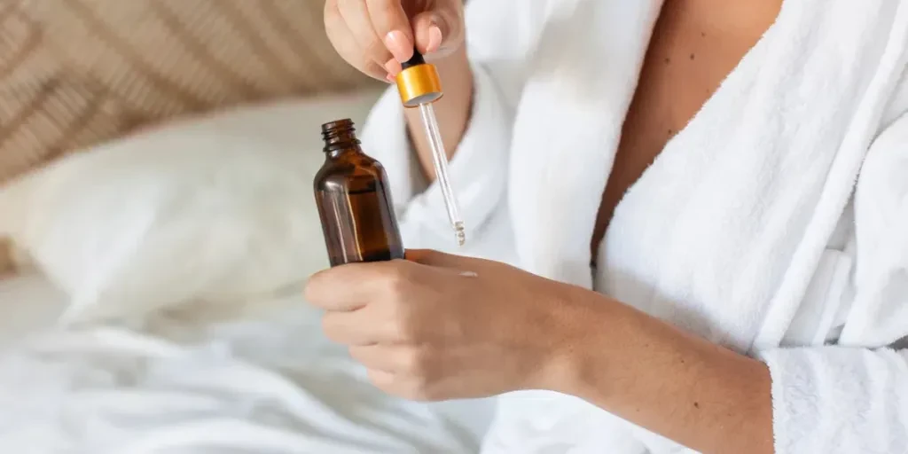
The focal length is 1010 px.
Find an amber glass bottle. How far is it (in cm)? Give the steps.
Position in the image: (354, 200)
Endpoints: (334, 122), (371, 261)
Apparent span = sqrt((371 - 334)**2 + (261 - 122)**2) = 144 px
Actual span ~ 7.1 cm
Distance = focal length * actual span / apparent span = 1010 * 7.1 / 144 = 49.8 cm
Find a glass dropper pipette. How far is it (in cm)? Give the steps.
Position in the image: (422, 98)
Endpoints: (413, 50), (462, 245)
Apparent span = sqrt((462 - 413)**2 + (245 - 50)**2) = 201 px
Actual span ~ 9.7 cm
Distance = focal length * actual span / apparent span = 1010 * 9.7 / 201 = 48.7 cm
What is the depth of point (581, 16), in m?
0.611
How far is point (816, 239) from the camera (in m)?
0.548
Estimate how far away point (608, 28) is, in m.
0.602
